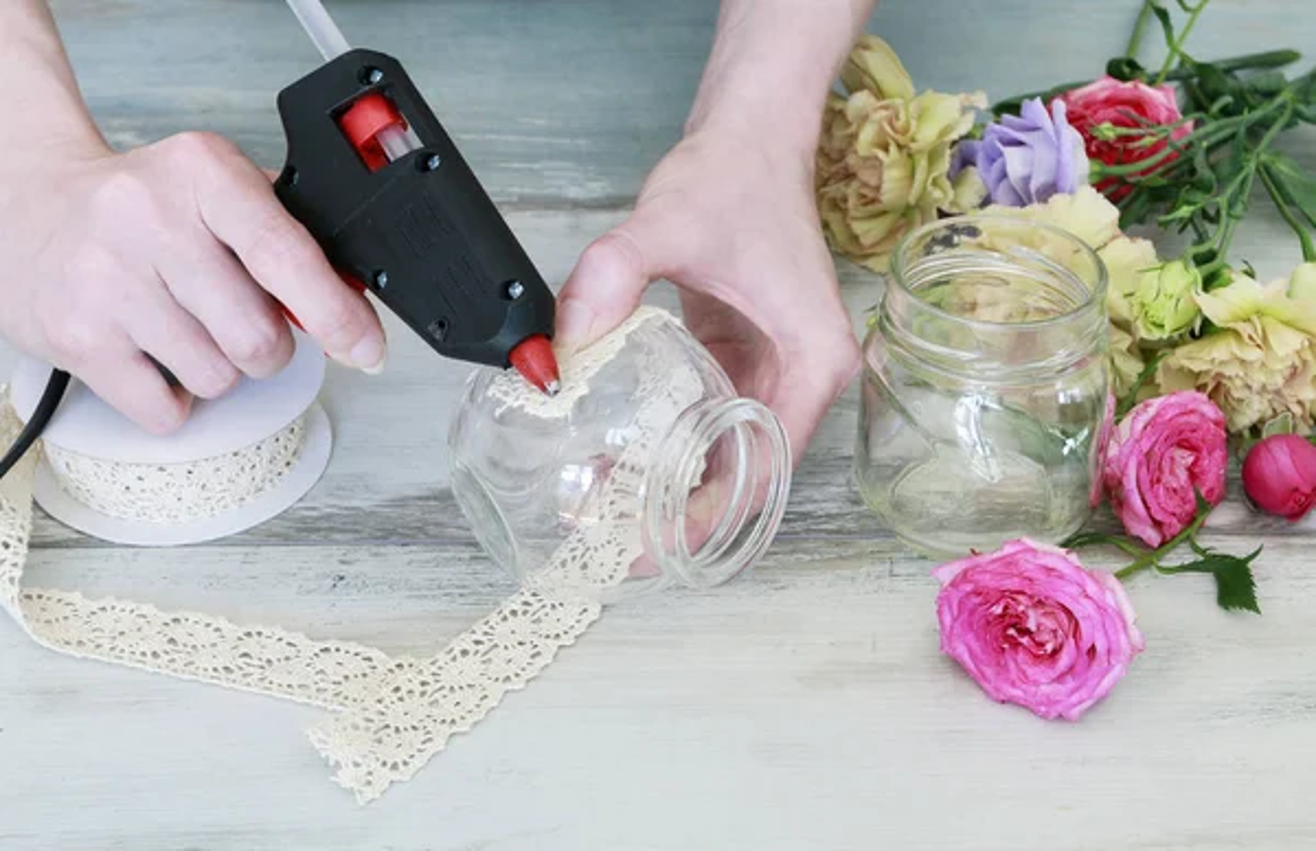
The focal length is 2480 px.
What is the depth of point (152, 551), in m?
0.630
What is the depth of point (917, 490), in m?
0.638
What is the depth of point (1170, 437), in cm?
62.3
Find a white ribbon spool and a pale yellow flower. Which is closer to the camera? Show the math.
White ribbon spool: at (183, 463), depth ≈ 62.5 cm
Pale yellow flower: at (889, 156), depth ≈ 71.5 cm
Depths: 62.5 < 71.5
Closer: white ribbon spool
